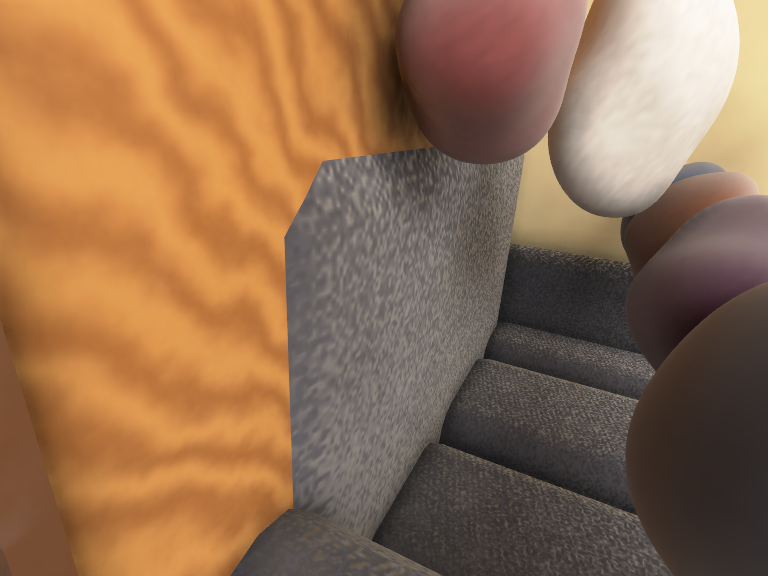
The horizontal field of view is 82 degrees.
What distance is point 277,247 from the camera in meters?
0.234

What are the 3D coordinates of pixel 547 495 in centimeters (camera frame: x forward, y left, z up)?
(52.1, -19.4, -24.7)

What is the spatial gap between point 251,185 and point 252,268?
41 millimetres

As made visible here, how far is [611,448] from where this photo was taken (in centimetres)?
60.2

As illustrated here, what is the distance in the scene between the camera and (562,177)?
37.7 cm

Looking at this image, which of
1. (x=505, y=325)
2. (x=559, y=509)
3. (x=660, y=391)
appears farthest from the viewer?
(x=505, y=325)

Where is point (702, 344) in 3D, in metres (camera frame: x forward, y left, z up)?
(0.204, -0.148, -0.026)

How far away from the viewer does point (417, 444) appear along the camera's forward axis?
1.812 feet

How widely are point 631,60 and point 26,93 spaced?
1.153ft

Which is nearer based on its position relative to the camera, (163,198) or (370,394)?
(163,198)

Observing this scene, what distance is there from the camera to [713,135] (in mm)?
772

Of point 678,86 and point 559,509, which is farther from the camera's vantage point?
point 559,509

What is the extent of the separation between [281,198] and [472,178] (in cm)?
34.4

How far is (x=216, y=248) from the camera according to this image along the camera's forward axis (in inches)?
7.71

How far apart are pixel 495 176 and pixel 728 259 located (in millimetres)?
391

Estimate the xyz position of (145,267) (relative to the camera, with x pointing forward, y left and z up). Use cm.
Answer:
(16.6, 9.0, 0.8)

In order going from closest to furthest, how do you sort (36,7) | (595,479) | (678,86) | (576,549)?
(36,7), (678,86), (576,549), (595,479)

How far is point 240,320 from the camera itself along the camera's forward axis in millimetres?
220

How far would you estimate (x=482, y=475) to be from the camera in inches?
21.44

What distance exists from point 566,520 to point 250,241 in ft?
1.566

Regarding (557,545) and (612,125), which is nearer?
(612,125)

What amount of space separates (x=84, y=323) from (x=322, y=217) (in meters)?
0.137

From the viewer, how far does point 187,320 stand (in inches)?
7.46
